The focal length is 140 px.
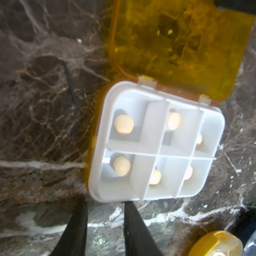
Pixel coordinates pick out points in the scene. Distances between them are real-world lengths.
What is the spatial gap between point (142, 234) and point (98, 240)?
0.191ft

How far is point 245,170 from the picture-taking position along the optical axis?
0.604 ft

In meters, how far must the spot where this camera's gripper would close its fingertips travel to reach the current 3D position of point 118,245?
0.046

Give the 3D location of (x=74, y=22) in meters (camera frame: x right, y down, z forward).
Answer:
(-0.027, -0.050, 0.068)

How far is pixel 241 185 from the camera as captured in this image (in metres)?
0.188

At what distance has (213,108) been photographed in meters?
0.105

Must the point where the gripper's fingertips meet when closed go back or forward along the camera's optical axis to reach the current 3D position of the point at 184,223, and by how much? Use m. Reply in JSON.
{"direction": "forward", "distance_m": 0.060}

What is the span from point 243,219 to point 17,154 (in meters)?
0.270

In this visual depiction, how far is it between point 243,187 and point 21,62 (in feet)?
0.802

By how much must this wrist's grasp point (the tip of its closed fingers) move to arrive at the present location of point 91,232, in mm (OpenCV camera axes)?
(-11, 20, 7)

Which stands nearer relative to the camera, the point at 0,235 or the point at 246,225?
the point at 0,235

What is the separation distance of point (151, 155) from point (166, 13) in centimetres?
8.1

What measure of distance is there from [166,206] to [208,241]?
0.068 meters

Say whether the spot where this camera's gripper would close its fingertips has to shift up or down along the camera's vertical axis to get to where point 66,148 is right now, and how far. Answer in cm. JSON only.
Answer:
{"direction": "up", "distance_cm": 3.9}

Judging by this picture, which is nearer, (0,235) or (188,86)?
(0,235)

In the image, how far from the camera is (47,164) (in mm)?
76

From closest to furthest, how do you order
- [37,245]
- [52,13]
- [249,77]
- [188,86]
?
[52,13]
[37,245]
[188,86]
[249,77]

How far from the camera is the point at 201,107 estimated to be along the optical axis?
0.098 m

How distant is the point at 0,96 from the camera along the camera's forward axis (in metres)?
0.059

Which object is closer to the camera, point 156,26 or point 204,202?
point 156,26

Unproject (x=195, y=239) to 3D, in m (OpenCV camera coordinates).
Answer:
(0.071, 0.114, 0.170)

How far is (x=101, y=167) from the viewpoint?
0.077 metres

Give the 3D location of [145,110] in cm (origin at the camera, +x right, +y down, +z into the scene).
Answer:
(1.0, -1.0, 9.2)

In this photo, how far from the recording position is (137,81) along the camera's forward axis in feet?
0.260

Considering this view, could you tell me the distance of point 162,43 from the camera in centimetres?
9.5

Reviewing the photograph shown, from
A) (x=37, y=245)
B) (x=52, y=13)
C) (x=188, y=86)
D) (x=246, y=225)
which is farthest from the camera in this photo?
(x=246, y=225)

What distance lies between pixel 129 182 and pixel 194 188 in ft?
0.173
